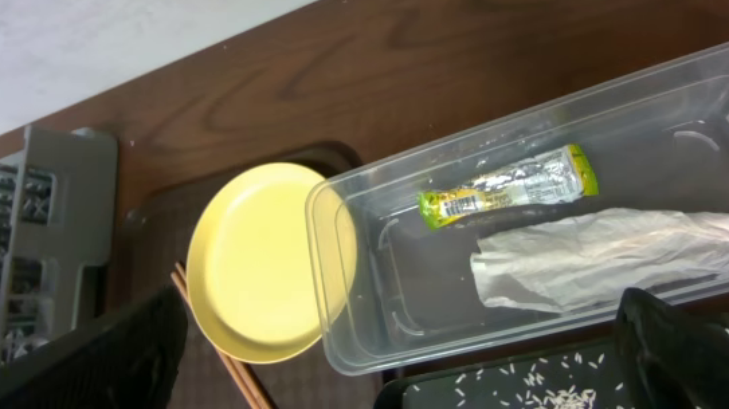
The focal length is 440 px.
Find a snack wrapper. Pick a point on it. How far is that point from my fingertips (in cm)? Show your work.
Where the fingertips would meet: pixel (394, 325), depth: about 9.5 cm
Snack wrapper: pixel (509, 187), depth: about 33.6 cm
Ahead = object depth - fingertip depth = 33.6 - 9.5 = 24.1 cm
Right of the fingertips: about 8.9 cm
Down from the fingertips: about -1.8 cm
Distance = sqrt(ahead^2 + right^2 + down^2) = sqrt(24.1^2 + 8.9^2 + (-1.8)^2) = 25.8 cm
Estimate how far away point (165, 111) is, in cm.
54.0
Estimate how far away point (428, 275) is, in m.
0.372
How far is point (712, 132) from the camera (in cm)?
33.1
